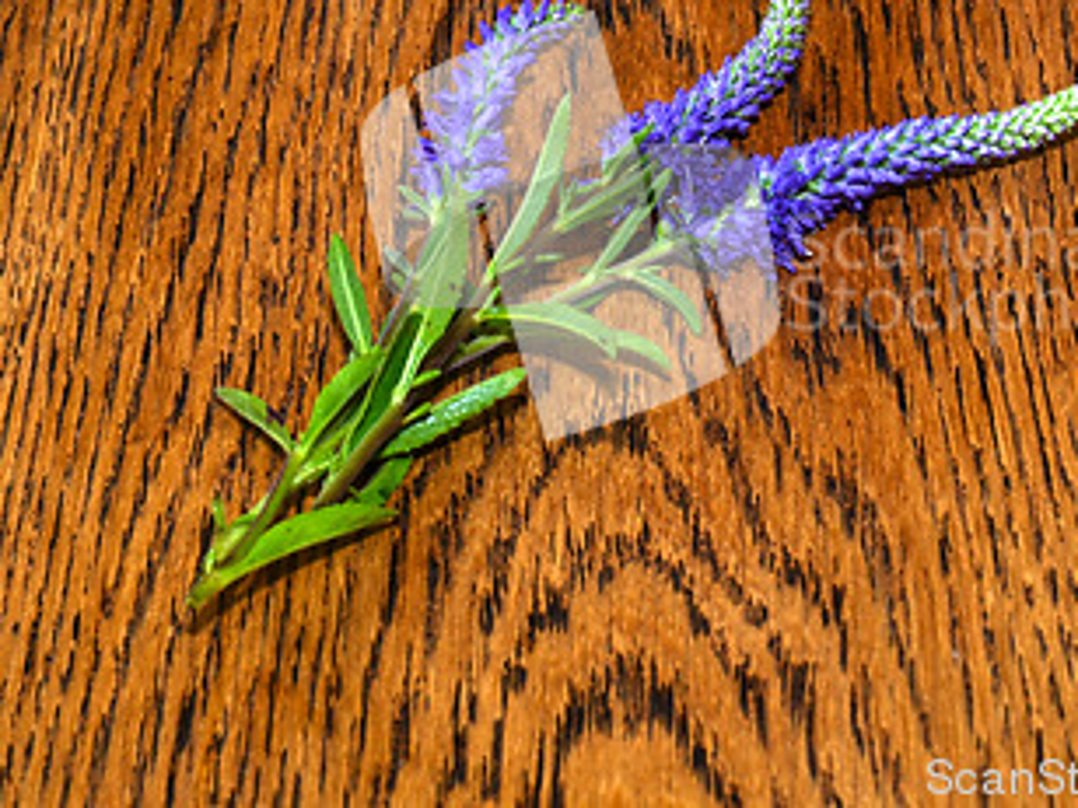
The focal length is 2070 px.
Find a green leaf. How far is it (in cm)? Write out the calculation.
Location: (295, 540)
Opposite edges: (194, 589), (397, 512)
Size in the image = √((397 − 194)² + (589 − 512)²) = 217 px
Real size ≈ 3.8 cm
Distance from the camera = focal length × real size / size in the image = 2070 × 3.8 / 217 = 36.2 cm
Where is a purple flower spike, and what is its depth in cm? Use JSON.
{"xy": [918, 155], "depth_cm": 40.1}
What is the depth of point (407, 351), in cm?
37.8
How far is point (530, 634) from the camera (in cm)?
37.7
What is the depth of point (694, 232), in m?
0.386
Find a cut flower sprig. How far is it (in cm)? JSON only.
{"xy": [551, 225], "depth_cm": 39.2}
